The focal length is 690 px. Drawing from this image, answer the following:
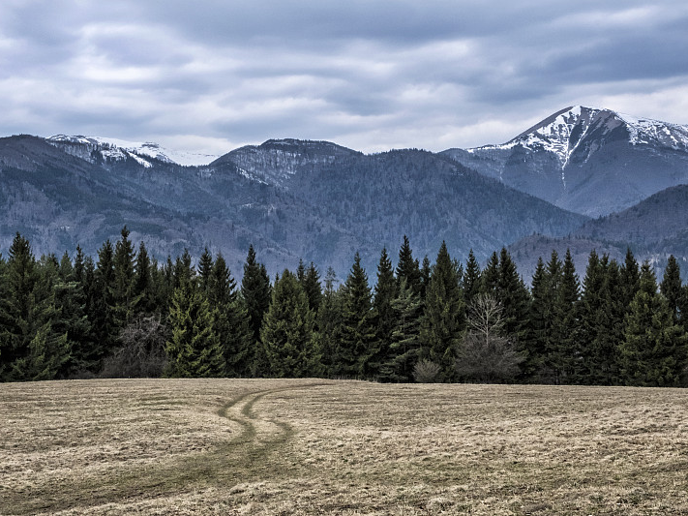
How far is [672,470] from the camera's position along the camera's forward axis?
786 inches

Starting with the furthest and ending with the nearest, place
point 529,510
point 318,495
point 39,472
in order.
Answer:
1. point 39,472
2. point 318,495
3. point 529,510

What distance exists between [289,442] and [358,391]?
2235 cm

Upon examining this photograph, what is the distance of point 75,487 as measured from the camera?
2292 cm

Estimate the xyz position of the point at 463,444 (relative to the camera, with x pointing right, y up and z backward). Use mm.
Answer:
(4641, -7285, -26900)

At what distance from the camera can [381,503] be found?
1883cm

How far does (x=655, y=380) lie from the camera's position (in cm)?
7313

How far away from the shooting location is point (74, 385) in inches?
2117

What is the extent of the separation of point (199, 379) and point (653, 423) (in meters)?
44.4

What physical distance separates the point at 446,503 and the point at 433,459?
643 cm

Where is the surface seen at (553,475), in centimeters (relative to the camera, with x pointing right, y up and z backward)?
(627, -653, -2068)

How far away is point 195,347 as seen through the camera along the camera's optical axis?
7740 centimetres

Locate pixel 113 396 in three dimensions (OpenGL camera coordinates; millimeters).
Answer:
(-15167, -9114, -45374)

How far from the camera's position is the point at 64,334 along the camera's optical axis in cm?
7587

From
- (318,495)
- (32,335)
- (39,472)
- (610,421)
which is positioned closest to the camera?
(318,495)

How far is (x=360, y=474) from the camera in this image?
2289 cm

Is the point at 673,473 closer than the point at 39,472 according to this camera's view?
Yes

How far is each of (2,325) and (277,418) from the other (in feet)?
156

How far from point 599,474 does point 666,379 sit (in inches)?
2357

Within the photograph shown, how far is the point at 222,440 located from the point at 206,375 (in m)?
47.4

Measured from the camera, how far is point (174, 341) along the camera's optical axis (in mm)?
77084

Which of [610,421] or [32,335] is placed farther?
[32,335]

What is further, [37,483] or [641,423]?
[641,423]
